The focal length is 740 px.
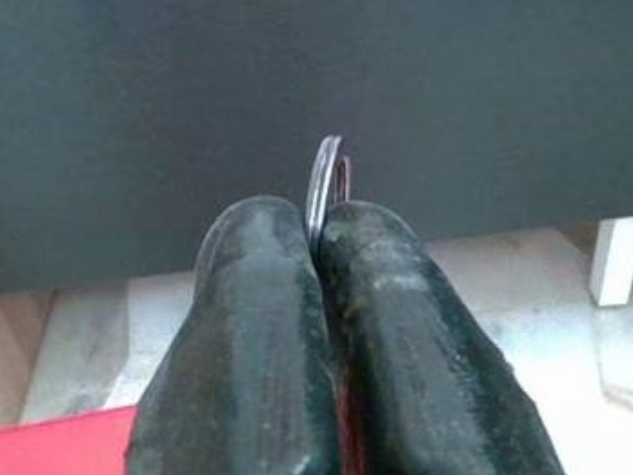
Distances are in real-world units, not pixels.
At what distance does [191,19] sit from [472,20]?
24.0cm

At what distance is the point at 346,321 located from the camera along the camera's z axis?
70 millimetres

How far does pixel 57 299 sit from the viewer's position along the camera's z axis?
3.580ft

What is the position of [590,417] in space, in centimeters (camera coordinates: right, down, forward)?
(31.0, 20.5, 84.8)

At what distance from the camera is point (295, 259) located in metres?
0.07

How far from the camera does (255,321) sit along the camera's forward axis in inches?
2.42

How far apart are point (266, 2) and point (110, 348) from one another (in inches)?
22.94

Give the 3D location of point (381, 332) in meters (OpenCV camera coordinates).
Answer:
(0.006, 0.008, 0.065)

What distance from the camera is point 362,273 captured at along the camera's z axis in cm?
7.4

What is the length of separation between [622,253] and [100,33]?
667 millimetres

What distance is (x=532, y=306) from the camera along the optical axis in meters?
0.99

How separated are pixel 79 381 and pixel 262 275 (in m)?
0.96

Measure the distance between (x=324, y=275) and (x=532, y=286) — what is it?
38.52 inches

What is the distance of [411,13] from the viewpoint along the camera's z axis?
2.042ft

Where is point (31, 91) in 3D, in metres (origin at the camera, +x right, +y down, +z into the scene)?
(-0.252, -0.128, 0.629)

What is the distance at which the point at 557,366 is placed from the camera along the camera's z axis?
2.975ft

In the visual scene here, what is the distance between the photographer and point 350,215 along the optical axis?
0.290ft
